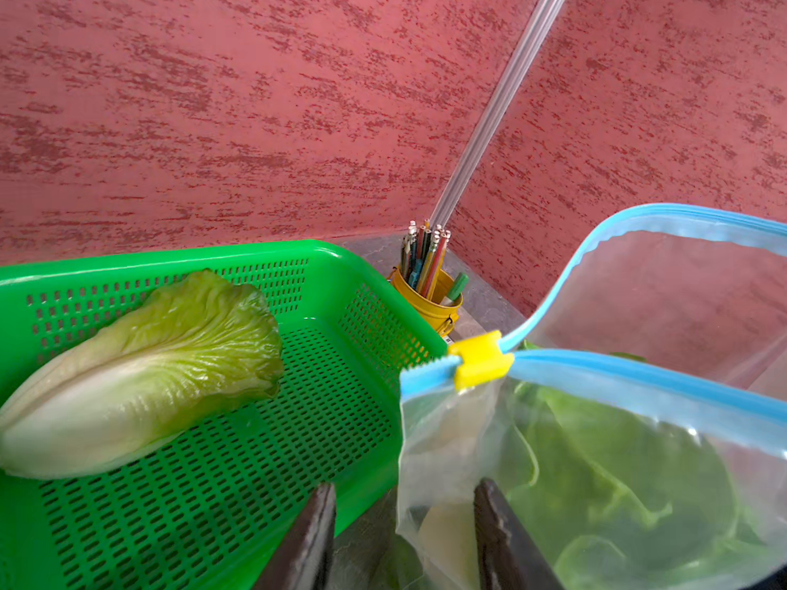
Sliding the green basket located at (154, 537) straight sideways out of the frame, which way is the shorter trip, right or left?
left
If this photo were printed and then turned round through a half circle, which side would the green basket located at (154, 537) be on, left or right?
right
